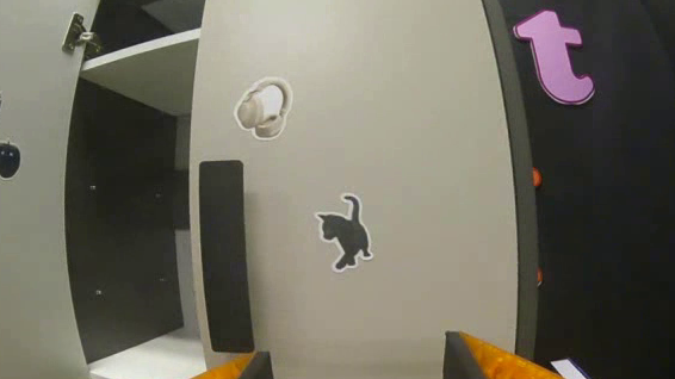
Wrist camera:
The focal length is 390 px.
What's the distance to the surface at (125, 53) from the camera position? roughly 0.392 metres
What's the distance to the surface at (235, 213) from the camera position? roughly 0.244 metres
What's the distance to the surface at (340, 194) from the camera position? roughly 0.276 metres
